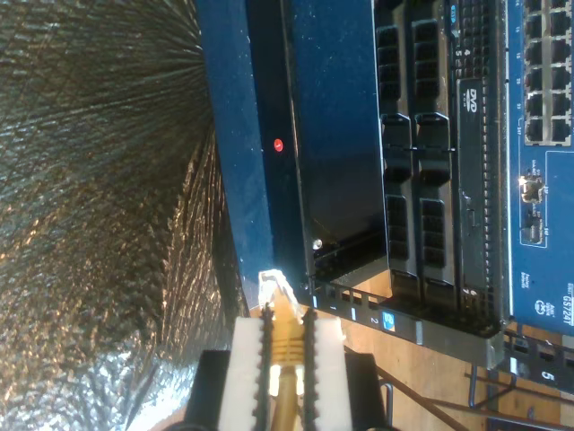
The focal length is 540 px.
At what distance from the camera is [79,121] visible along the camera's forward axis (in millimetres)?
326

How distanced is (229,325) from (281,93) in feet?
0.621

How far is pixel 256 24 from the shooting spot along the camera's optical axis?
440 mm

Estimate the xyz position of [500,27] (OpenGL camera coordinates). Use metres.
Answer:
(0.113, 0.102, -0.302)

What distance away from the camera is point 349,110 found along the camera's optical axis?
555mm

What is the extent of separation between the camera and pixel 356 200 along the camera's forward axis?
58.1 centimetres

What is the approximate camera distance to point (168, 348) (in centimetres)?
37.7

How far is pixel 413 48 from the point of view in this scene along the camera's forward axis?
336 millimetres

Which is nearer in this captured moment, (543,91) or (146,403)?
(543,91)

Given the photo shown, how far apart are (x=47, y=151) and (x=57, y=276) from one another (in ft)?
0.239

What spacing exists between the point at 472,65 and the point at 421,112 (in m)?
0.041

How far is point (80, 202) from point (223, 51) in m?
0.175

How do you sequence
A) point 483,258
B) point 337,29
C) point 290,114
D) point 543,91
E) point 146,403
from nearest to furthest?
1. point 543,91
2. point 483,258
3. point 146,403
4. point 290,114
5. point 337,29

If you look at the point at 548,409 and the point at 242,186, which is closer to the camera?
the point at 242,186

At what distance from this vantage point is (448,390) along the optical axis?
216.9 cm

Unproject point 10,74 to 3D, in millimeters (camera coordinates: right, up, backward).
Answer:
(-154, 75, -299)

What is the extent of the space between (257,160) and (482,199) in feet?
0.676

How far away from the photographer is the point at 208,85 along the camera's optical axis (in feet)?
1.290

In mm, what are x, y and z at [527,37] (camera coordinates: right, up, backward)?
(128, 96, -300)

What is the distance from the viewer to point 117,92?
1.117ft

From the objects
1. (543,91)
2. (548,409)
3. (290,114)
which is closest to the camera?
(543,91)

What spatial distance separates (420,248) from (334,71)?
0.774ft

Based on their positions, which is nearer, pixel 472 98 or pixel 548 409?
pixel 472 98
